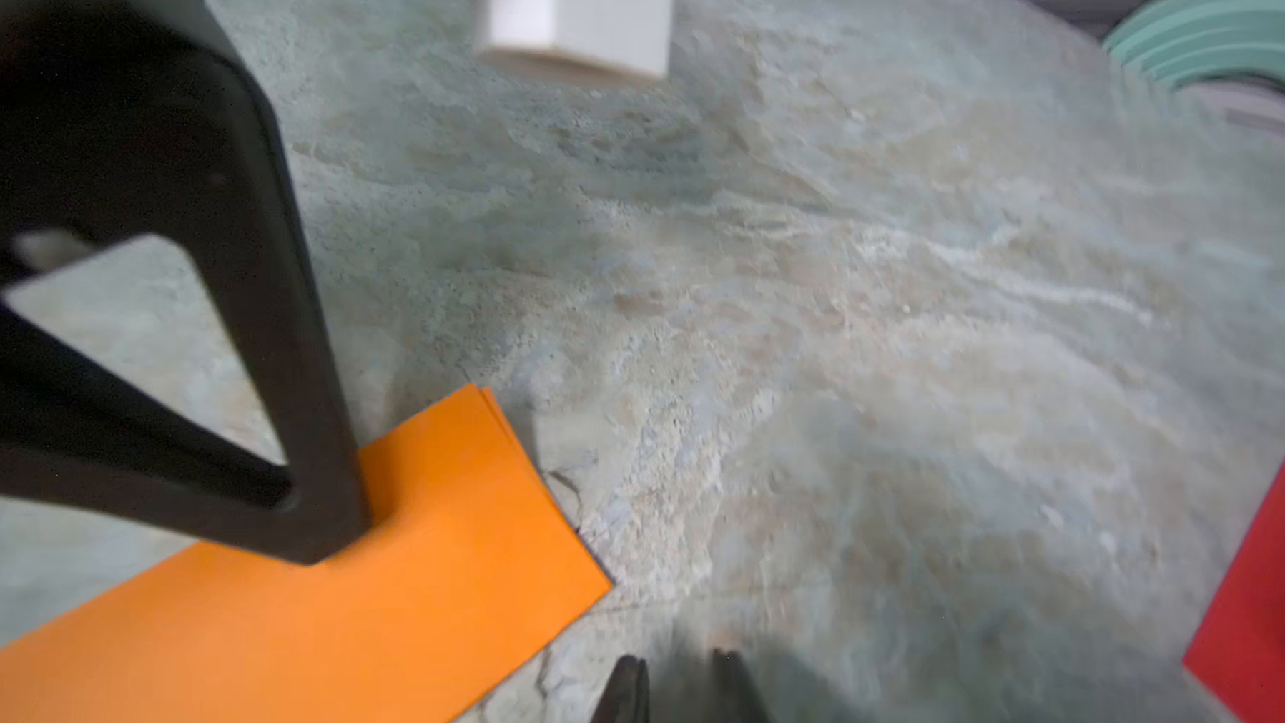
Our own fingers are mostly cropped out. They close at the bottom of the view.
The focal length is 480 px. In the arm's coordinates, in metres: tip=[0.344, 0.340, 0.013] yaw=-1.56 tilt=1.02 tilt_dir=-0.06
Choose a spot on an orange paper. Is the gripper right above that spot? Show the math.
Orange paper: at (220, 701)
Spot straight below the gripper: (666, 692)
Gap right in the image: about -0.088 m
Gap up in the image: about -0.003 m
Image right, in the arm's axes = (cos(yaw), sin(yaw)) = (cos(-1.56), sin(-1.56)) = (0.011, -1.000)
Image up, in the arm's axes = (-sin(yaw), cos(yaw)) = (1.000, 0.011)
Move = gap right * image right + gap up * image up = -0.088 * (0.011, -1.000) + (-0.003) * (1.000, 0.011) = (-0.004, 0.088) m
New position = tip + move = (0.344, 0.340) + (-0.004, 0.088) = (0.340, 0.428) m
Length of the move = sqrt((-0.004)^2 + 0.088^2) = 0.088 m
Lined up (within 0.02 m)? 0.088 >= 0.02, so no
